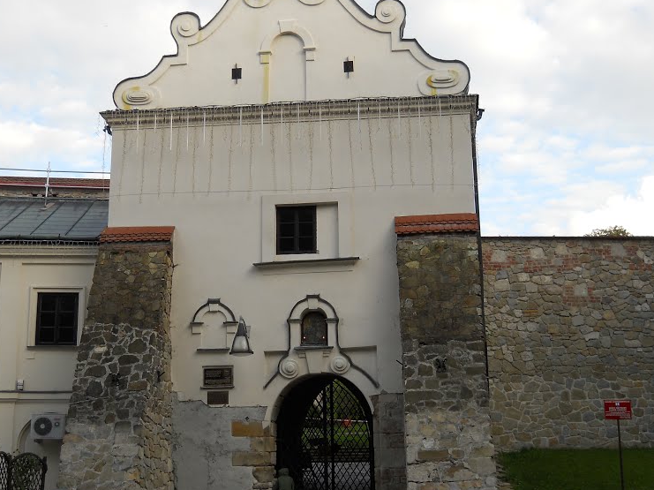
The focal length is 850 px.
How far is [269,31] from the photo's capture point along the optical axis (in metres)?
17.0

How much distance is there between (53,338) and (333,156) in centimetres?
651

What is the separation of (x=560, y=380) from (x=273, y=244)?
7496 millimetres

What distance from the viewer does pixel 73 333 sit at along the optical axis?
16.5 metres

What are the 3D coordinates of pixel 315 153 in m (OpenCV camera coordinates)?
(-0.22, -1.75, 16.26)

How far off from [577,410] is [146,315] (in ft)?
32.3

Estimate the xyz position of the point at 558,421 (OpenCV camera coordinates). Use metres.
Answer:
(5.10, 3.89, 18.64)

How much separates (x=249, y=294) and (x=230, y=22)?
5.60m

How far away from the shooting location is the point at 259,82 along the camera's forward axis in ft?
55.1

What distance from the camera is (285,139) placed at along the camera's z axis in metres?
16.4

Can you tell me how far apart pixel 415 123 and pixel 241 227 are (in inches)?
151

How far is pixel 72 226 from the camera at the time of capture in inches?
709

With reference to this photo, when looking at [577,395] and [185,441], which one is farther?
[577,395]

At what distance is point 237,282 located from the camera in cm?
1580

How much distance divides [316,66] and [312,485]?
8964 millimetres

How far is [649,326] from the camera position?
19.0m

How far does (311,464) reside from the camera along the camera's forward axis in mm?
18449

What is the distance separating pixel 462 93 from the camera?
16.2m

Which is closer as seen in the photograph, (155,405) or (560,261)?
(155,405)

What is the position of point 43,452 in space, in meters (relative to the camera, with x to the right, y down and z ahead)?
(-5.37, 3.93, 15.83)

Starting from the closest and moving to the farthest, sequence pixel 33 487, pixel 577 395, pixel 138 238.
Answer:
pixel 33 487 → pixel 138 238 → pixel 577 395

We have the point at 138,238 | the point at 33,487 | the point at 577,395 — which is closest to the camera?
the point at 33,487
